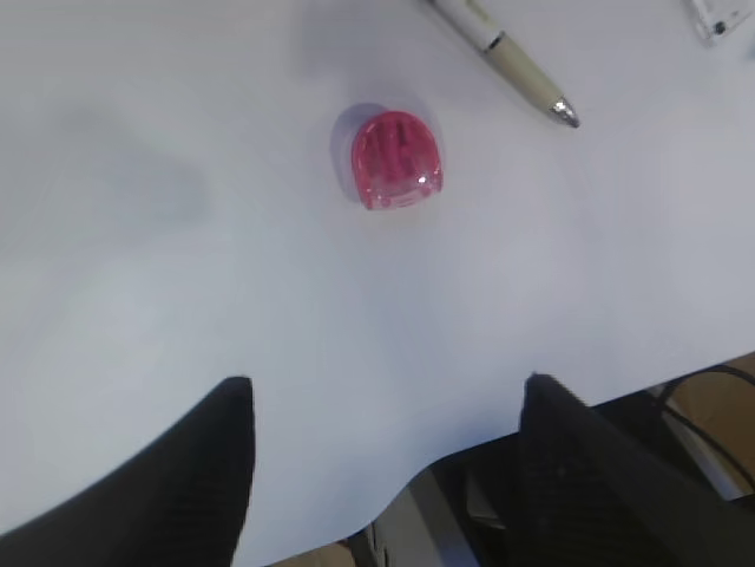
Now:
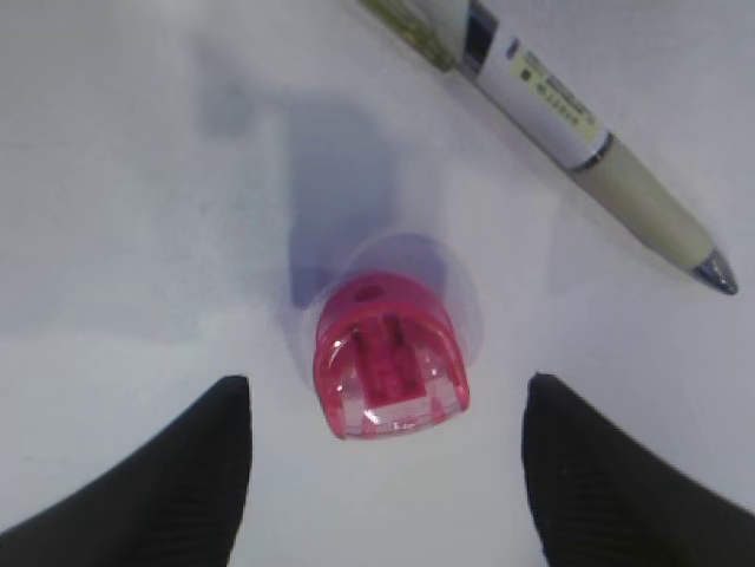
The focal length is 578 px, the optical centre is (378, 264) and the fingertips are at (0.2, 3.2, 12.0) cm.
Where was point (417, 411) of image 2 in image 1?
[413, 187]
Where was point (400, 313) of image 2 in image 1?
[404, 120]
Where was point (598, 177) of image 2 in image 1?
[497, 54]
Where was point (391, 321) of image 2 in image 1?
[399, 125]
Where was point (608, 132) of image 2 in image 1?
[500, 29]
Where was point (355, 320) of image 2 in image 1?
[379, 123]
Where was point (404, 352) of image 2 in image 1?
[406, 147]
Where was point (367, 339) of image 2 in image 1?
[385, 136]
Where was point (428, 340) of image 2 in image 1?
[419, 138]
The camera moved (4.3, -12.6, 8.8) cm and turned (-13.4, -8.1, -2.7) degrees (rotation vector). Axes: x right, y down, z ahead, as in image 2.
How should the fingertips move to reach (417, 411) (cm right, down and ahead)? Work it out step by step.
Same point in image 1: (413, 187)
Lens distortion: small
Corrected for the turn = (413, 187) rotated by (13.4, 8.1, 2.7) degrees = (509, 43)
Shift in y = 43 - 411 = -368 px
Pixels from centre = 43 - 264 = -221 px
Depth = (focal length * move down - pixels from centre * move ahead) / shift = (578 * (-12.6) - (-221) * 8.8) / (-368) = (-7282.8 - (-1944.8)) / (-368) = -5338 / (-368) = 14.5 cm
Right of the camera = (x - centre x) * depth / focal length = (417 - 378) * 14.5 / 578 = 1.0 cm
Down from the camera = (y - centre y) * depth / focal length = (411 - 264) * 14.5 / 578 = 3.7 cm
From the fingertips = (right, down, depth) - fingertips = (1.0, 3.7, 14.5) - (0.2, 3.2, 12.0) = (0.8, 0.5, 2.5) cm
Between the fingers? no
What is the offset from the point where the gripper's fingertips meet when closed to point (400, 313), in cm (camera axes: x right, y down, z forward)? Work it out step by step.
Same point in image 1: (404, 120)
Lens distortion: small
Corrected for the turn = (404, 120) rotated by (13.4, 8.1, 2.7) degrees = (505, -36)
Shift in y = -36 - 313 = -349 px
Pixels from centre = -36 - 264 = -300 px
Depth = (focal length * move down - pixels from centre * move ahead) / shift = (578 * (-12.6) - (-300) * 8.8) / (-349) = (-7282.8 - (-2640)) / (-349) = -4642.8 / (-349) = 13.3 cm
Right of the camera = (x - centre x) * depth / focal length = (400 - 378) * 13.3 / 578 = 0.5 cm
Down from the camera = (y - centre y) * depth / focal length = (313 - 264) * 13.3 / 578 = 1.1 cm
From the fingertips = (right, down, depth) - fingertips = (0.5, 1.1, 13.3) - (0.2, 3.2, 12.0) = (0.3, -2.1, 1.3) cm
Between the fingers? no
